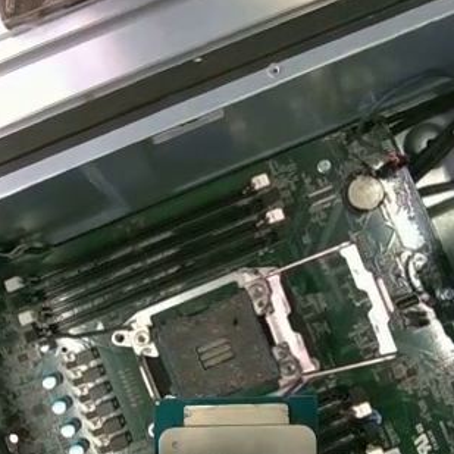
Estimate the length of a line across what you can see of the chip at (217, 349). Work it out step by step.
True size ≈ 5.8 cm
Edge pixels: (166, 368), (264, 332)
Size in the image = √((264 − 166)² + (368 − 332)²) = 104 px
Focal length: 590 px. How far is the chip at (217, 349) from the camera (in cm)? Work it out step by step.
Depth = focal length × true size / size in the image = 590 × 5.8 / 104 = 32.9 cm
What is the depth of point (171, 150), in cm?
25.4
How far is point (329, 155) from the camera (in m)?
0.338
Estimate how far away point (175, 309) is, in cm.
33.1
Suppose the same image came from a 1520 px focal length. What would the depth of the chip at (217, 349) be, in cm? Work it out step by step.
Depth = focal length × true size / size in the image = 1520 × 5.8 / 104 = 84.8 cm
